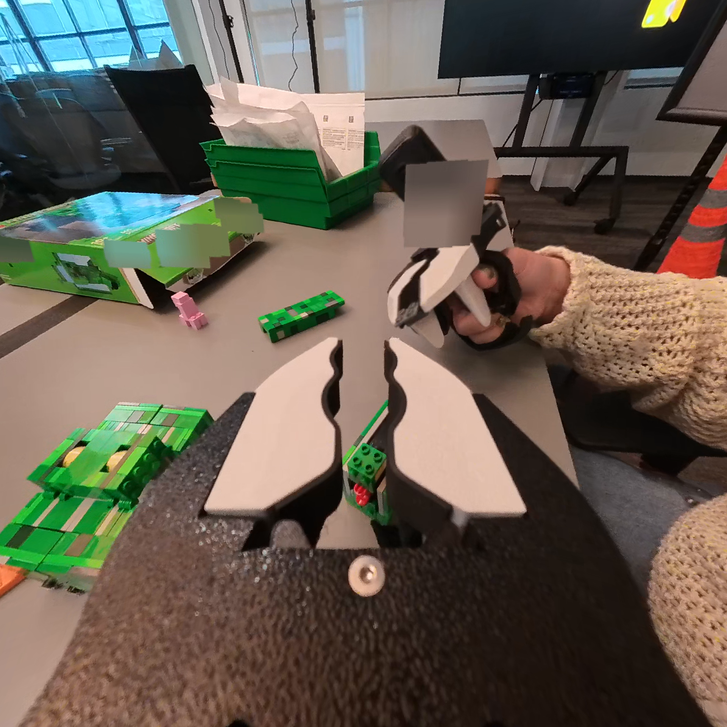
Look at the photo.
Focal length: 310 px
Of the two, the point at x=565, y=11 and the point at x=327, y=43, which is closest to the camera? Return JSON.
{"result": "point at x=565, y=11"}
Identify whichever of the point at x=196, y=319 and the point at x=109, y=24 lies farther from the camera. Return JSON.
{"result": "point at x=109, y=24"}
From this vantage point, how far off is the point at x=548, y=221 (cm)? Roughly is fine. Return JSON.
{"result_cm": 246}
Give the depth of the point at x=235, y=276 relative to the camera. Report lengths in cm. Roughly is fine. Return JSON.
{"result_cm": 45}
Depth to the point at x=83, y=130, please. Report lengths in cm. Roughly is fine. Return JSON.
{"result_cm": 265}
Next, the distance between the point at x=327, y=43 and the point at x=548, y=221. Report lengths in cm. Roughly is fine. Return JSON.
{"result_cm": 290}
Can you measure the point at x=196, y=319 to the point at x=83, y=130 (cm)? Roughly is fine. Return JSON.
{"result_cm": 377}
